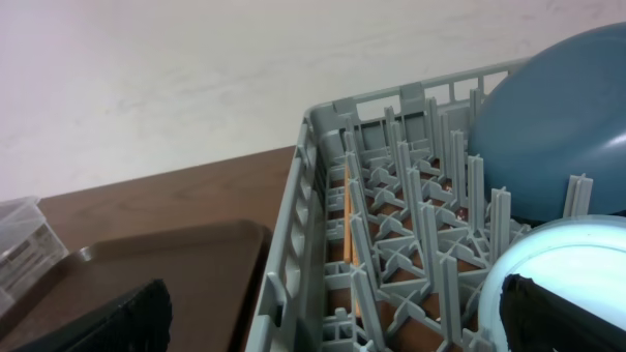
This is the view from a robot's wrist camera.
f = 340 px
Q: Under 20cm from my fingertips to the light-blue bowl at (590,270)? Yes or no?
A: yes
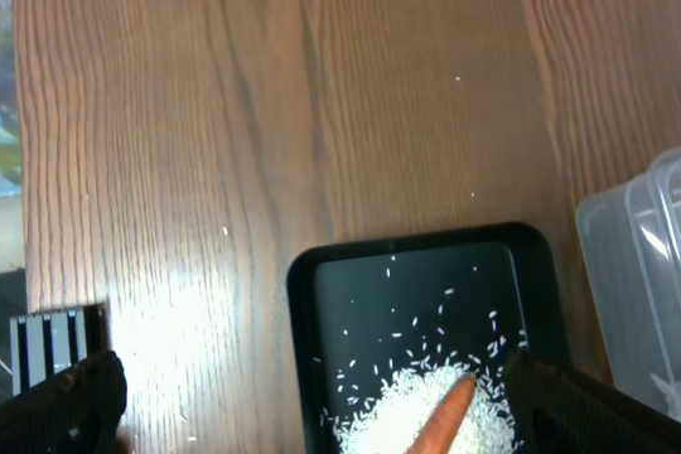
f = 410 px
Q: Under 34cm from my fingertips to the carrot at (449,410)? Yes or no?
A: yes
